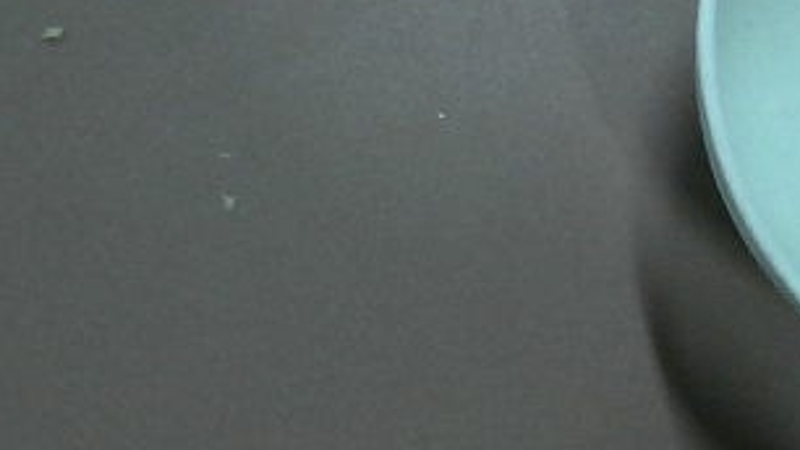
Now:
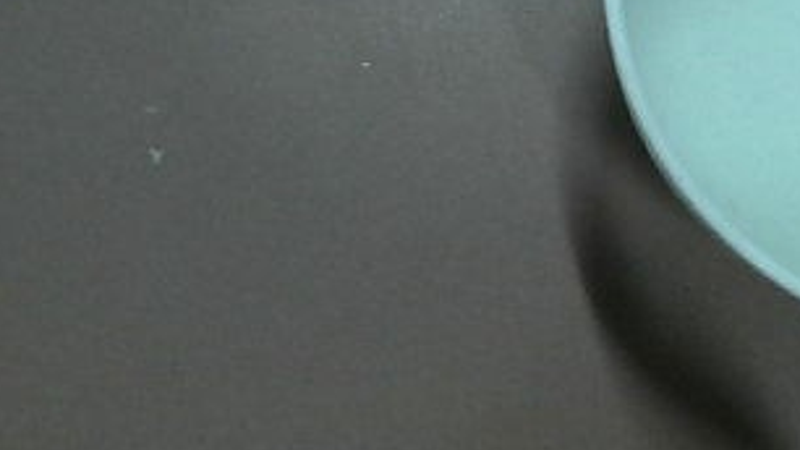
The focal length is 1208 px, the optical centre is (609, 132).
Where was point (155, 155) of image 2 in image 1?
[226, 202]
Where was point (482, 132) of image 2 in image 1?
[555, 189]
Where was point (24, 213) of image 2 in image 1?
[93, 257]
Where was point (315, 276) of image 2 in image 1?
[382, 330]
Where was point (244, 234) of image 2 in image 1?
[313, 285]
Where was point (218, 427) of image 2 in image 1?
out of view
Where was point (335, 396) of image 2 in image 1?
out of view
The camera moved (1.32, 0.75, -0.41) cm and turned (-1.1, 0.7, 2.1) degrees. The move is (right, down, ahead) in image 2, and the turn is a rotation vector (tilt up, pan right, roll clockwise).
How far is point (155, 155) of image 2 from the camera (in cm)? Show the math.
Match in image 1: (226, 202)
Lens distortion: small
Without the rotation = (226, 202) rotated by (1.1, -0.7, -2.1) degrees = (213, 193)
Disparity in x = 213 − 155 = 58 px
Pixels from centre = 213 − 609 = -396 px
Depth = (focal length × move right − pixels from centre × move ahead) ÷ disparity = (1208 × 1.32 − (-396) × (-0.41)) ÷ 58 = (1594.56 − 162.36) ÷ 58 = 1432.2 ÷ 58 = 24.7 cm
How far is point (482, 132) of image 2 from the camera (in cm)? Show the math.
Match in image 1: (555, 189)
Lens distortion: small
Without the rotation = (555, 189) rotated by (1.1, -0.7, -2.1) degrees = (542, 168)
Disparity in x = 542 − 482 = 60 px
Pixels from centre = 542 − 609 = -67 px
Depth = (focal length × move right − pixels from centre × move ahead) ÷ disparity = (1208 × 1.32 − (-67) × (-0.41)) ÷ 60 = (1594.56 − 27.47) ÷ 60 = 1567.09 ÷ 60 = 26.1 cm
